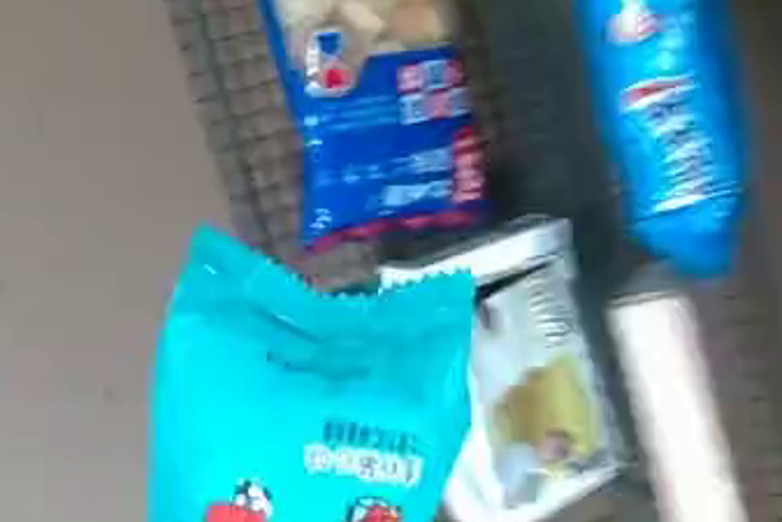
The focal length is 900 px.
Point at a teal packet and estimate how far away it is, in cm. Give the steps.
Position in the image: (309, 411)
Opposite edges: (151, 481), (440, 497)
Size in the image = √((440 - 151)² + (497 - 481)²) = 289 px
Real size ≈ 4.9 cm
Depth = focal length · real size / size in the image = 900 · 4.9 / 289 = 15.3 cm
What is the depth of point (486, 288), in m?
0.467
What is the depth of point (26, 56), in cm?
41.5
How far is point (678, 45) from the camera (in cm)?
31.2
